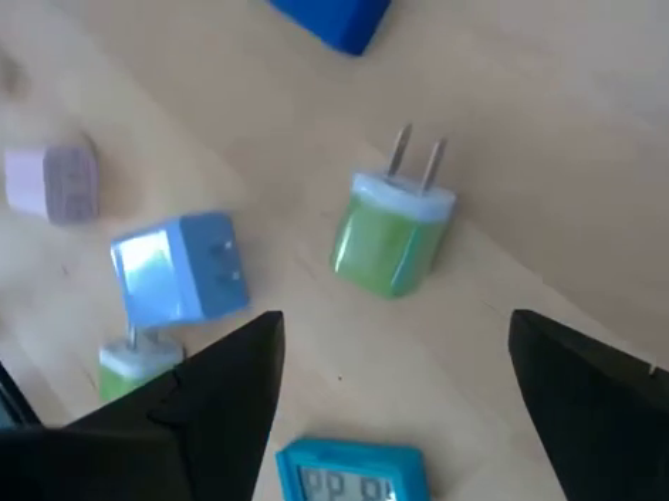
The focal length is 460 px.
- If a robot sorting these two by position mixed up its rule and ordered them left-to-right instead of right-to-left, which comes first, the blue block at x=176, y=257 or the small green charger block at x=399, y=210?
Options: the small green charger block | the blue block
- the blue block
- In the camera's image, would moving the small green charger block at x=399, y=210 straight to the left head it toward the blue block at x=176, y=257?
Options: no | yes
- yes
